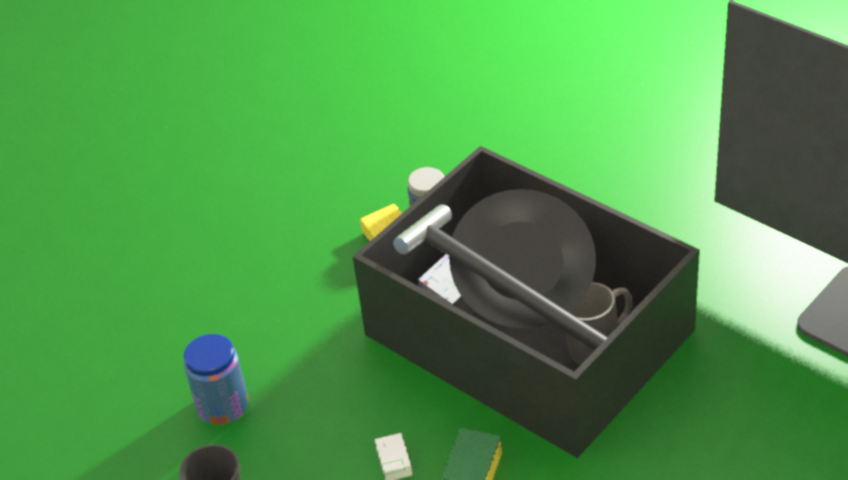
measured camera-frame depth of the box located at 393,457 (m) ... 2.14
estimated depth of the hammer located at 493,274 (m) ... 2.18
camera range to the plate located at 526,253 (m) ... 2.24
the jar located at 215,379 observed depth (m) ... 2.17
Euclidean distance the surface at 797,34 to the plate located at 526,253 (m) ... 0.50
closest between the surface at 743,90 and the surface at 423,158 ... surface at 743,90
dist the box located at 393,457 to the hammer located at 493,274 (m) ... 0.30
